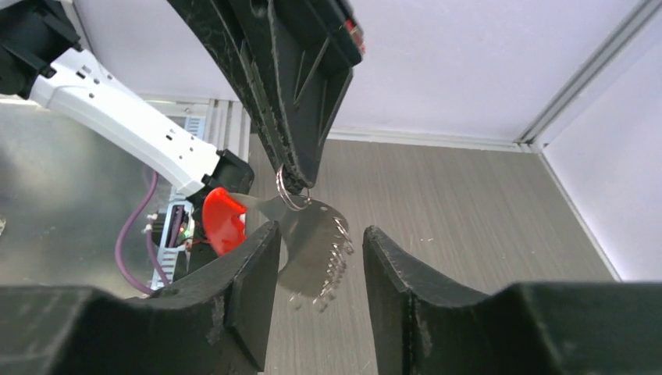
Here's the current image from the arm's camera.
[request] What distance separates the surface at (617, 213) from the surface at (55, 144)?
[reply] approx. 42.6 inches
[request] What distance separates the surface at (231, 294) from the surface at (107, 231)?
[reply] approx. 21.1 inches
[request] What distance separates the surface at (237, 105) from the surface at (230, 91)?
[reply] approx. 1.3 inches
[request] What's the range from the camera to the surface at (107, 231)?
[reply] approx. 20.2 inches
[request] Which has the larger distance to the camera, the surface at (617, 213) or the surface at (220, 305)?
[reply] the surface at (617, 213)
